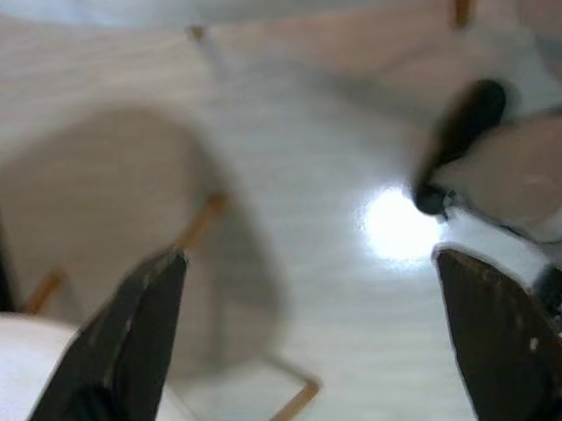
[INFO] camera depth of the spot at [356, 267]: 679 mm.
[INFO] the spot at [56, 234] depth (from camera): 860 mm.
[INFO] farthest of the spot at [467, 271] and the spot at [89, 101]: The spot at [89, 101].
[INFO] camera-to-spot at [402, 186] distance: 633 mm.
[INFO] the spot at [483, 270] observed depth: 90 mm.
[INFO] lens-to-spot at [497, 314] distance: 80 mm.
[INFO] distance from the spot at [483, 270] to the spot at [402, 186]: 564 mm.
